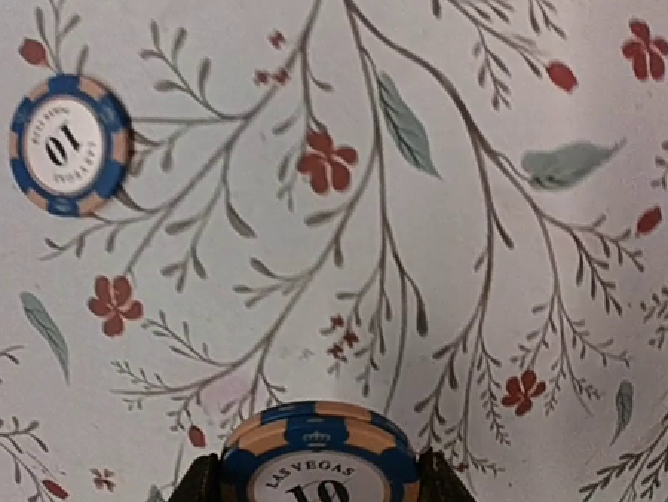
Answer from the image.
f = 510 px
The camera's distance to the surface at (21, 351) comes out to 5.6 in.
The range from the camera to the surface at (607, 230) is 5.1 in.
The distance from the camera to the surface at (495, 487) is 5.9 in.
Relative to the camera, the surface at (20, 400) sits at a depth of 5.8 in.
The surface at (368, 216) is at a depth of 5.1 in.
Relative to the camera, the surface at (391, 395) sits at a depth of 5.6 in.
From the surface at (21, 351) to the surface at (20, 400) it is 0.8 in.
